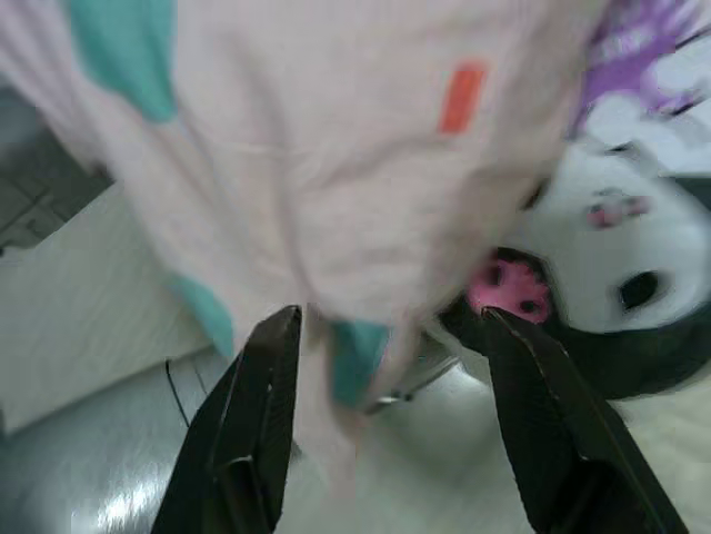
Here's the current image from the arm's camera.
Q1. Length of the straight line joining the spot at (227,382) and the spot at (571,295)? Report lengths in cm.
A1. 18.4 centimeters

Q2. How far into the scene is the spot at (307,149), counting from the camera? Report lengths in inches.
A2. 3.7 inches

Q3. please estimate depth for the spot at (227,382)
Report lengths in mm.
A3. 82 millimeters

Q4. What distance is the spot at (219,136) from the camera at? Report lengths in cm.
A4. 10.3 centimeters

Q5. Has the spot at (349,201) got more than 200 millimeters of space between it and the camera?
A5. no

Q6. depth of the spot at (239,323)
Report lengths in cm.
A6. 14.7 centimeters

